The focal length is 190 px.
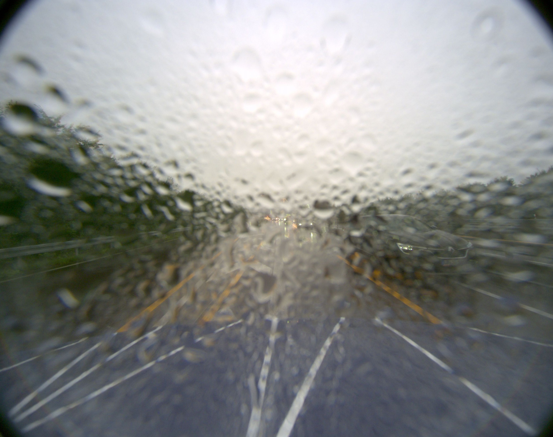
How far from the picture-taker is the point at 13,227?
8855mm

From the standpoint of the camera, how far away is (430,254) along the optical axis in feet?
15.6

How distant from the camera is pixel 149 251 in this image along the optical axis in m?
13.8

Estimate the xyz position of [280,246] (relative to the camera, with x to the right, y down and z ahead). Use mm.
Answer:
(168, 1467, 10977)

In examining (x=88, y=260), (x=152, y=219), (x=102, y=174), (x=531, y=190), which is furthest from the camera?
(x=531, y=190)

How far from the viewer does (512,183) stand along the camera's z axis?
33335 millimetres

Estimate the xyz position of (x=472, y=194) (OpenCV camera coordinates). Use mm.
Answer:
(38718, -5176, 38482)

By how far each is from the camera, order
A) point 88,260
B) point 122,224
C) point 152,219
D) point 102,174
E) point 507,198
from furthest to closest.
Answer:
point 507,198 > point 152,219 > point 122,224 > point 102,174 > point 88,260

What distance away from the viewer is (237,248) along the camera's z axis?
10636 millimetres

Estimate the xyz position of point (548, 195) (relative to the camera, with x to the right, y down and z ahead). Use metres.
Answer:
(39.53, -3.73, 28.33)

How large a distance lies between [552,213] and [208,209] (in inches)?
2285

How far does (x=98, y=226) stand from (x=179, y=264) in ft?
36.9

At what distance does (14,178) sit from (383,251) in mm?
15662

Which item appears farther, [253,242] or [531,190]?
[531,190]

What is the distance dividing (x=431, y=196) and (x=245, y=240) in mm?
54520

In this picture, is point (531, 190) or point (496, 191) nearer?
point (531, 190)

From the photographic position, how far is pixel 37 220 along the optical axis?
32.7 ft

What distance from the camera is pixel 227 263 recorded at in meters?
7.33

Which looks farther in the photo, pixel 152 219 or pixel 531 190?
pixel 531 190

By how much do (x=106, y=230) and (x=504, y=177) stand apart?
57.1 m

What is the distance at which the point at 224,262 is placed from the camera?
24.8 ft

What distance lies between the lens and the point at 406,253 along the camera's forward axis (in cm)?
489

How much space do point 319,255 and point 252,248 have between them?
13.8ft
